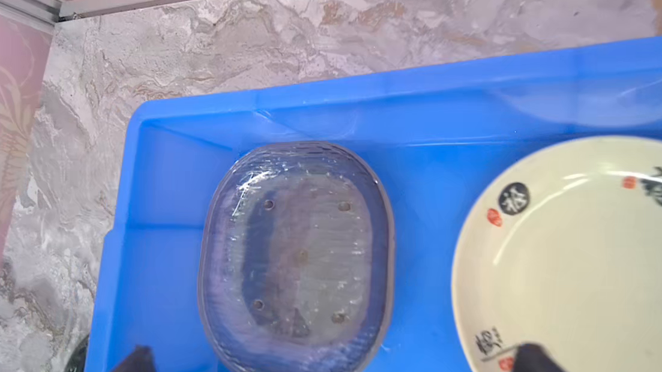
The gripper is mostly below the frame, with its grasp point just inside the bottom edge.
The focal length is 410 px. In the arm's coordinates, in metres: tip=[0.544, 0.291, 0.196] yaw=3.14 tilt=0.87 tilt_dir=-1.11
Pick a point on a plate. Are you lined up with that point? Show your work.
Plate: pixel (634, 258)
Going straight down, the gripper lands at: (454, 308)
Gap right in the picture ≈ 0.086 m
Gap up in the picture ≈ 0.024 m
Picture right, in the arm's axes = (cos(yaw), sin(yaw)) = (cos(3.14), sin(3.14)) = (-1.000, 0.002)
Picture up, in the arm's axes = (-sin(yaw), cos(yaw)) = (-0.002, -1.000)
Move = gap right * picture right + gap up * picture up = 0.086 * (-1.000, 0.002) + 0.024 * (-0.002, -1.000) = (-0.086, -0.024) m
New position = tip + move = (0.544, 0.291) + (-0.086, -0.024) = (0.458, 0.267) m
Distance to move = sqrt((-0.086)^2 + (-0.024)^2) = 0.089 m
Lined up (within 0.02 m)? 0.089 >= 0.02, so no
